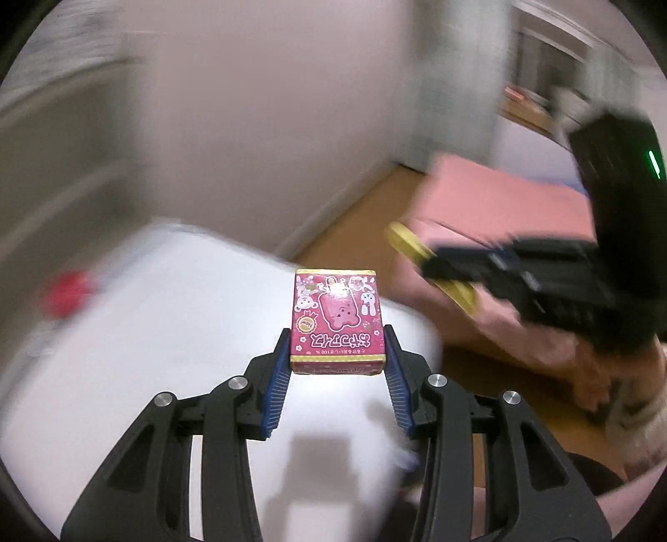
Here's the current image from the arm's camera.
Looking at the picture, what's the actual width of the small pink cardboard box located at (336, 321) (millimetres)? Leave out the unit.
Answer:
43
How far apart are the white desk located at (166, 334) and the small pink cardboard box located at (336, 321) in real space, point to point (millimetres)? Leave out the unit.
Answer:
220
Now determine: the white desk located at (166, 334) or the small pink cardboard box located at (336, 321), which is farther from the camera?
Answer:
white desk
